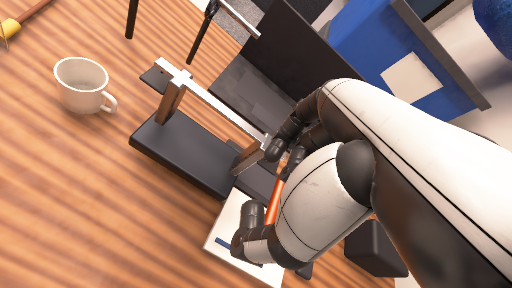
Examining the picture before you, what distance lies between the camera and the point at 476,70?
1.38 m

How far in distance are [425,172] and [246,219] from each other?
138mm

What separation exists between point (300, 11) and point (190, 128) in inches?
58.98

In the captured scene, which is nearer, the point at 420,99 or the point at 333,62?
the point at 333,62

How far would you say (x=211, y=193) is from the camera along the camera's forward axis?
0.53 metres

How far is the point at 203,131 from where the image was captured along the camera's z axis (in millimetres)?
570

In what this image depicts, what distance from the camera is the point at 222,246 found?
0.54 metres

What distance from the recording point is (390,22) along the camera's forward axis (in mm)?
969

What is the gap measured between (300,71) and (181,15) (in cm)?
51.8

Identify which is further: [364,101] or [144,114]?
[144,114]

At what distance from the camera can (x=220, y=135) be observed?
707 millimetres

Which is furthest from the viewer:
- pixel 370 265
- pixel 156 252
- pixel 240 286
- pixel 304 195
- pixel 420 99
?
pixel 420 99

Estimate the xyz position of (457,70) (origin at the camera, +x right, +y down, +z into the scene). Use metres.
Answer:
(0.892, -0.326, 0.968)

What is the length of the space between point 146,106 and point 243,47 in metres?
0.49

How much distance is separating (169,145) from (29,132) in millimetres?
270

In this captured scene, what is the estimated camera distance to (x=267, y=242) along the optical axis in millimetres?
138

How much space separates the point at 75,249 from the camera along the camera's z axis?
0.41 meters

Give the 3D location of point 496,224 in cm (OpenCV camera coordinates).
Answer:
(6.2, 2.1, 5.6)

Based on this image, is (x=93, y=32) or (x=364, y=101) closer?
(x=364, y=101)

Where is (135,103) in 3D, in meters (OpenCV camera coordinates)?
(-0.329, -0.110, 0.596)

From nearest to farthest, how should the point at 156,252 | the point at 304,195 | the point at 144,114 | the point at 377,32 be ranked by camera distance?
the point at 304,195 → the point at 156,252 → the point at 144,114 → the point at 377,32

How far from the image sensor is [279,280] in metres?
0.58

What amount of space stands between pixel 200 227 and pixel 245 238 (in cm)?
43.2
